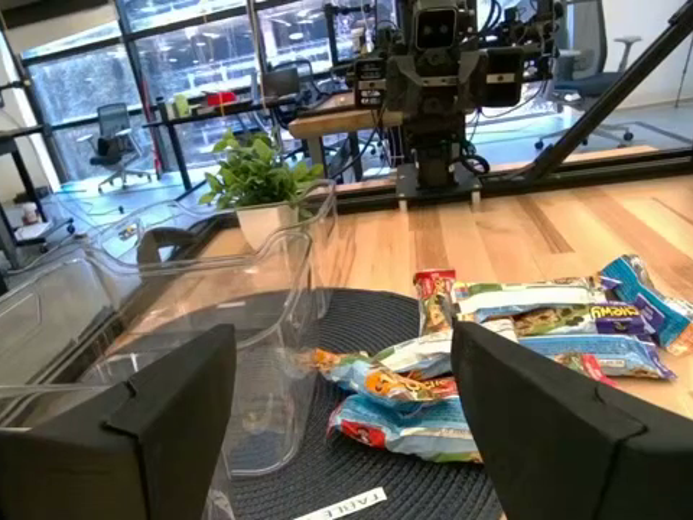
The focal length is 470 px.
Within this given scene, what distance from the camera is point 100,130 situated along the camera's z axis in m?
4.527

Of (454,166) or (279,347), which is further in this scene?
(454,166)

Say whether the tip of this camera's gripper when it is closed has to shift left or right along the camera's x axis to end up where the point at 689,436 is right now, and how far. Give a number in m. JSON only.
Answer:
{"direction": "right", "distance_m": 0.042}

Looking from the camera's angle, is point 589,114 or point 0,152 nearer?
point 589,114

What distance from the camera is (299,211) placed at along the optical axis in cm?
63.1

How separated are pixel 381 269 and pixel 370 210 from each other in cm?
22.8

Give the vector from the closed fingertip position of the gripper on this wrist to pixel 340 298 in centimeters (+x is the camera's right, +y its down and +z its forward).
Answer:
(-0.8, 2.1, 39.1)

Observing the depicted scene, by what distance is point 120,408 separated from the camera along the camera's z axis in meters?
0.063

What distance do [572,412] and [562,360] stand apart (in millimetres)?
292

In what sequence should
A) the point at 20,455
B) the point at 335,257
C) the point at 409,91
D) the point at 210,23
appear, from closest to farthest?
the point at 20,455, the point at 409,91, the point at 335,257, the point at 210,23

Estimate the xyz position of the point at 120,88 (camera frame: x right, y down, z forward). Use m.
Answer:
(-2.285, -1.733, 4.536)

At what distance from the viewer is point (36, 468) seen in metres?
0.038

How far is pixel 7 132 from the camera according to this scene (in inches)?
137.60

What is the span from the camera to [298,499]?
27.4 centimetres

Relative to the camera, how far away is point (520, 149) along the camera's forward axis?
3234 millimetres

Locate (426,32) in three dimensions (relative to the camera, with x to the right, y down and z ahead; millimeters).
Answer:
(91, -261, 548)

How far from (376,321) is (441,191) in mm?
343

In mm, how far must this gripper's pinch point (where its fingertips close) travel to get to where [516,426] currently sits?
41

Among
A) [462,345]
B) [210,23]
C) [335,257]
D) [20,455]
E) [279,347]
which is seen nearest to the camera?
[20,455]

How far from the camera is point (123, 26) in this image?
431.6cm

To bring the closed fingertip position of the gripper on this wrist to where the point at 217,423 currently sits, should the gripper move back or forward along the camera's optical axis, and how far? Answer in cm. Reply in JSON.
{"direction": "back", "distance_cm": 2.1}

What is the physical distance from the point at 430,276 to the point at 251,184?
0.277 m

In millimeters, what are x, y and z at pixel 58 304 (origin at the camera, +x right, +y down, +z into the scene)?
(-273, 42, 417)

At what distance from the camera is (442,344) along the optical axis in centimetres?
34.8

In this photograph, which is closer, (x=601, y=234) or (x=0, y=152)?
(x=601, y=234)

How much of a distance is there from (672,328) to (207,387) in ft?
1.237

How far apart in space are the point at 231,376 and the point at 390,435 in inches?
8.19
